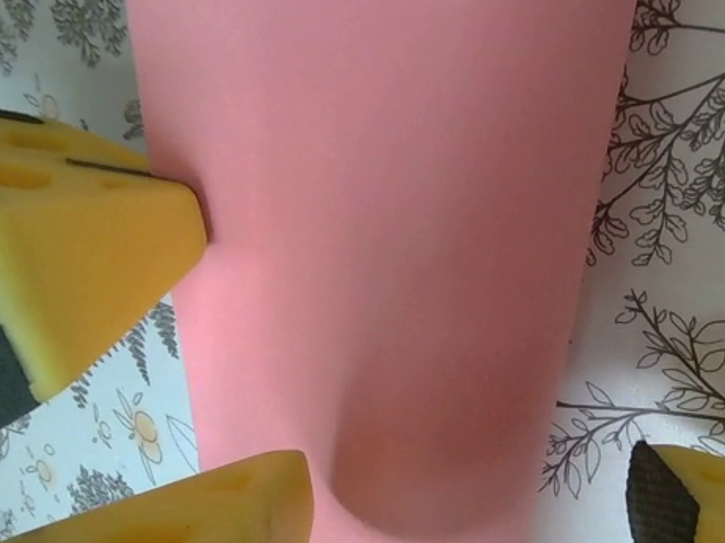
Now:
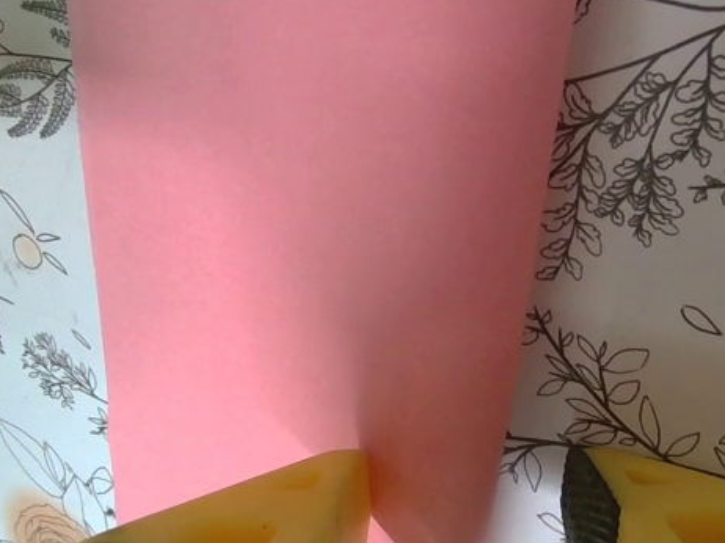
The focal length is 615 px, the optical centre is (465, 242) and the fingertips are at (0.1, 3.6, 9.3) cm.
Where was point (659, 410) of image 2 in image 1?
out of view
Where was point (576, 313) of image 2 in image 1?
[668, 292]
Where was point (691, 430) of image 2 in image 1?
out of view
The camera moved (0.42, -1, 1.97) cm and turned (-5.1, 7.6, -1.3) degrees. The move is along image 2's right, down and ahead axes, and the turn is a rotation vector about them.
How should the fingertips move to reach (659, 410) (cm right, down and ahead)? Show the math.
Same point in image 1: out of view, so can't triangulate
Depth ≈ 8.4 cm
Right of the camera = (x - centre x) · depth / focal length = (659 - 465) · 8.4 / 615 = 2.6 cm
Down from the camera = (y - centre y) · depth / focal length = (410 - 242) · 8.4 / 615 = 2.3 cm
Offset = (right, down, depth) - fingertips = (2.6, 2.3, 8.4) - (0.1, 3.6, 9.3) = (2.5, -1.3, -0.9) cm
If I closed now, would that point be between the fingertips? maybe
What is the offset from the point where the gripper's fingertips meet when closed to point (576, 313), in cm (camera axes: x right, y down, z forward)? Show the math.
Same point in image 1: (668, 292)
Lens distortion: small
Corrected for the turn = (668, 292) rotated by (5.1, -7.6, 1.3) degrees = (580, 240)
Shift in y = 240 - 313 = -73 px
Pixels from centre = 240 - 242 = -2 px
Depth = (focal length · move down - pixels from centre · move ahead) / shift = (615 · (-1) - (-2) · 1.97) / (-73) = (-615 - (-3.94)) / (-73) = -611.06 / (-73) = 8.4 cm
Right of the camera = (x - centre x) · depth / focal length = (576 - 465) · 8.4 / 615 = 1.5 cm
Down from the camera = (y - centre y) · depth / focal length = (313 - 242) · 8.4 / 615 = 1.0 cm
Offset = (right, down, depth) - fingertips = (1.5, 1.0, 8.4) - (0.1, 3.6, 9.3) = (1.4, -2.6, -0.9) cm
If I closed now, would that point be between the fingertips? no
